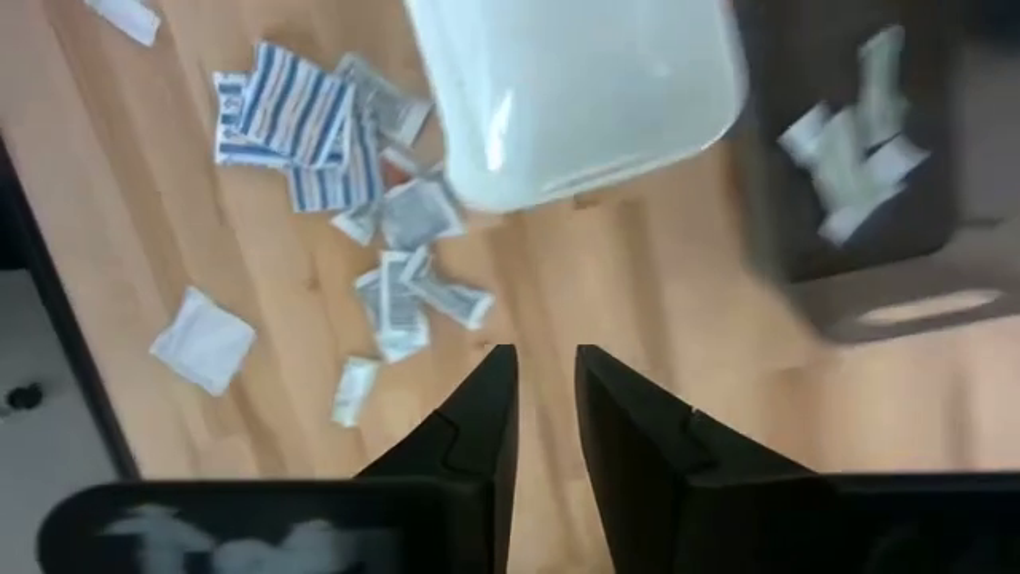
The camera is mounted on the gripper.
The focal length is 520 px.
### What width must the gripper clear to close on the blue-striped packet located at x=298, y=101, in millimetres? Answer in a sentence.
Measured across, the blue-striped packet located at x=298, y=101 comes to 62 mm.

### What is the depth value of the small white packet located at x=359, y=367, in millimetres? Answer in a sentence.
The small white packet located at x=359, y=367 lies at roughly 353 mm from the camera.

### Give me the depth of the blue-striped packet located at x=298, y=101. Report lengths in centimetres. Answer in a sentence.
The depth of the blue-striped packet located at x=298, y=101 is 31.0 cm.

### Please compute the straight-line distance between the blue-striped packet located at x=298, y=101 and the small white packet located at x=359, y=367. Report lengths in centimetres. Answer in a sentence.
From the blue-striped packet located at x=298, y=101 to the small white packet located at x=359, y=367 it is 17.3 cm.

